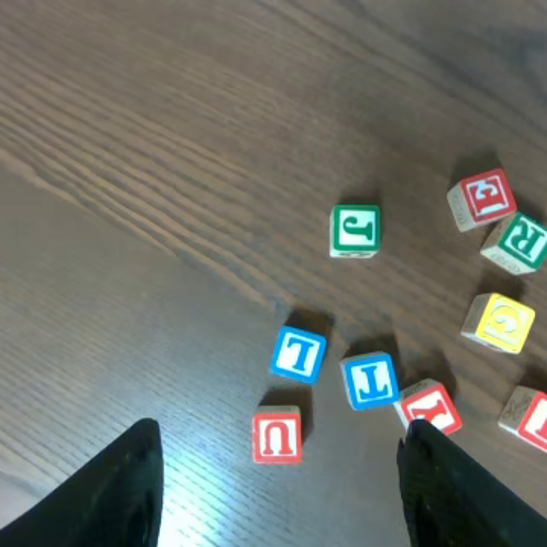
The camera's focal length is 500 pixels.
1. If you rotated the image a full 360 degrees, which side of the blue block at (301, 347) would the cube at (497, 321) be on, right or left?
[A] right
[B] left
[A]
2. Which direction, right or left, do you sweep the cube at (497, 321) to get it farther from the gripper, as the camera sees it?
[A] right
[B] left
[A]
